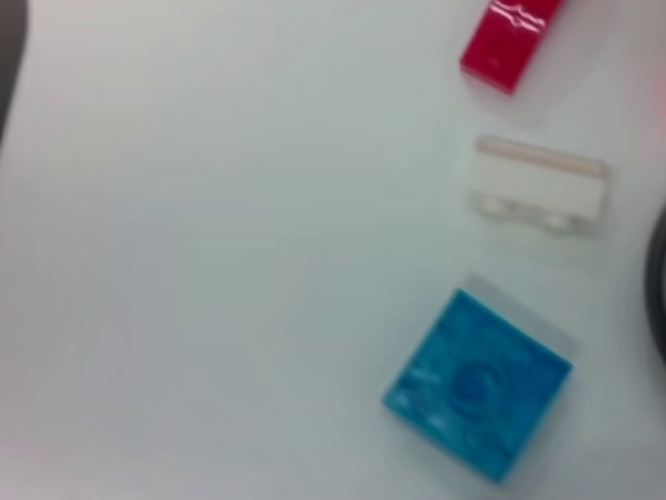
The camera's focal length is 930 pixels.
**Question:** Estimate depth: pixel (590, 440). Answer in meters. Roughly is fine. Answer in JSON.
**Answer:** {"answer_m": 0.21}

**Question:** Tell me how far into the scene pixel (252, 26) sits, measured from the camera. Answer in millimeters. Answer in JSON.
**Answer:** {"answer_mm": 240}

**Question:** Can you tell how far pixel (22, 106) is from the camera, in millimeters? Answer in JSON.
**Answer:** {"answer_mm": 237}

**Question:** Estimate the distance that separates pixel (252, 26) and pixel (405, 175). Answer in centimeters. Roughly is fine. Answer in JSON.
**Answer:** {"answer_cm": 6}

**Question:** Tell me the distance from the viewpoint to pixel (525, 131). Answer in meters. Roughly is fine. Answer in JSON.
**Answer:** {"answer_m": 0.23}

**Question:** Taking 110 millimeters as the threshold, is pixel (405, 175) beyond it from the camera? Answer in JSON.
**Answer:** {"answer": true}

